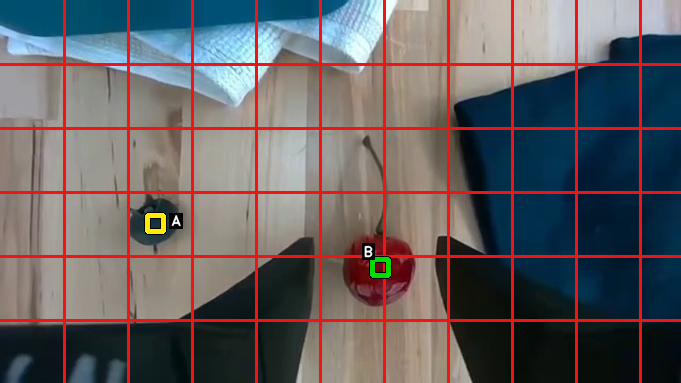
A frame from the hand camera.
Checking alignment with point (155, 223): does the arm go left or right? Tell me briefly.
I'd say left.
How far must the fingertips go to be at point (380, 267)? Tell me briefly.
About 0.7 centimetres.
